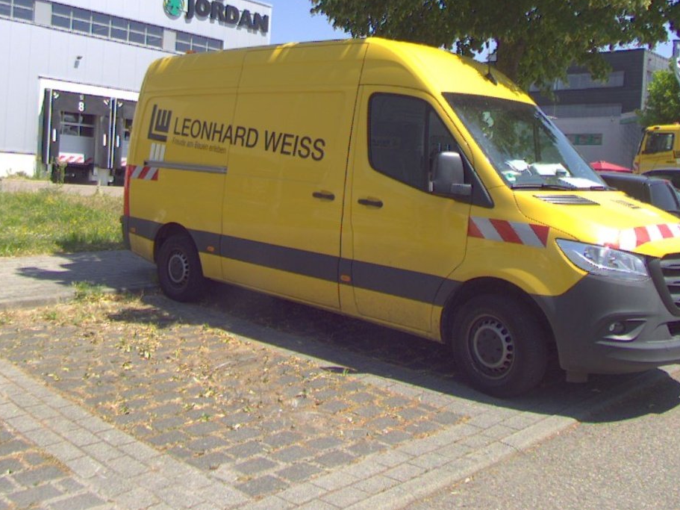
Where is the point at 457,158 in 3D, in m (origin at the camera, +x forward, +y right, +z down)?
(5.38, 0.82, -0.66)

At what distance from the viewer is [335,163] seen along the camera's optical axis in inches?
246

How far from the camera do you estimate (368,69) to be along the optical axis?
6091 millimetres

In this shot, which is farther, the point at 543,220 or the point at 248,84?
the point at 248,84

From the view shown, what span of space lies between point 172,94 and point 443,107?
3430 mm

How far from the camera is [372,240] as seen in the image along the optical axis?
603 cm

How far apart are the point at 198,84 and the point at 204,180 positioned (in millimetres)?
1010

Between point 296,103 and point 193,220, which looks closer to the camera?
point 296,103

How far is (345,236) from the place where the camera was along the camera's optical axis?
619 centimetres

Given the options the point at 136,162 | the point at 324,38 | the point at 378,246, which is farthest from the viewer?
the point at 136,162

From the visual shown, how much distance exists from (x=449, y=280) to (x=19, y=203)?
384 inches

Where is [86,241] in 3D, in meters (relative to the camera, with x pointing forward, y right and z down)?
(10.21, -3.60, -0.17)

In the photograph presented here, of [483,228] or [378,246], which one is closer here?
[483,228]

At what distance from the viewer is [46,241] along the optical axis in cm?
976

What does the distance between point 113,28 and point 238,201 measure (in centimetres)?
3909

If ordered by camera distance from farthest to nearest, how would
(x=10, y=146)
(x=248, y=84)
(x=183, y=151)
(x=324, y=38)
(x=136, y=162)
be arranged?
(x=10, y=146) → (x=136, y=162) → (x=183, y=151) → (x=248, y=84) → (x=324, y=38)

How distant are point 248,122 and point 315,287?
1.69 m

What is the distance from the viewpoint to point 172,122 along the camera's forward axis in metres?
7.77

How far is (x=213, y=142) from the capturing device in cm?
733

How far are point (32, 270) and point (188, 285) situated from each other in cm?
201

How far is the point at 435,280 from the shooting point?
5.63 meters

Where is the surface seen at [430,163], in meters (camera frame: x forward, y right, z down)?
(5.69, 0.67, -0.67)

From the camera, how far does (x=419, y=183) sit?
5801mm
